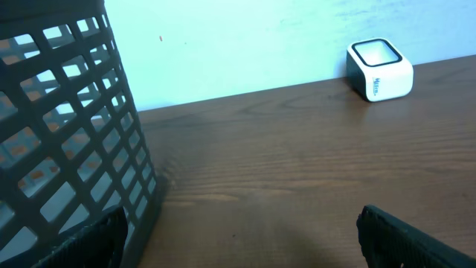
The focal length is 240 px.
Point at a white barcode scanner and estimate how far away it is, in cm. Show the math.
Location: (379, 68)
Edge pixels: (345, 75), (410, 64)
Apparent span = √((410 - 345)² + (75 - 64)²) = 66 px
True span ≈ 12.9 cm
Depth = focal length × true span / apparent span = 240 × 12.9 / 66 = 46.9 cm
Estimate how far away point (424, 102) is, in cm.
43.3
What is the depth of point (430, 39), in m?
0.543
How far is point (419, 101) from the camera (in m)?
0.438
